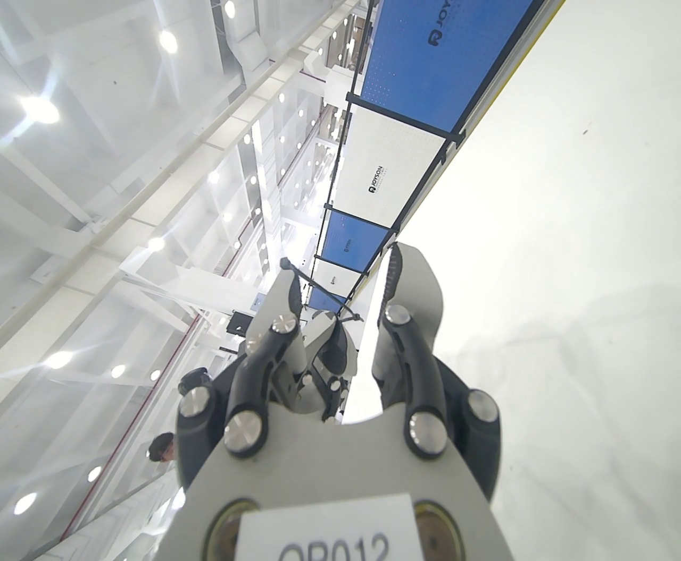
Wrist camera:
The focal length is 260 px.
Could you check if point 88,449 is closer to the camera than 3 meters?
No
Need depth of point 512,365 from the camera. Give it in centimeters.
Roughly 17.3 centimeters.
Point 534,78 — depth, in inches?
Approximately 10.7 inches.
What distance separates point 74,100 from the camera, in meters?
Point 74,100 sits about 4.720 meters away.
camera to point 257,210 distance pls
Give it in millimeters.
Looks like 8964 millimeters.
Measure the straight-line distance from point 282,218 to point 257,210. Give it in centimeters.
Around 102.8 centimeters.
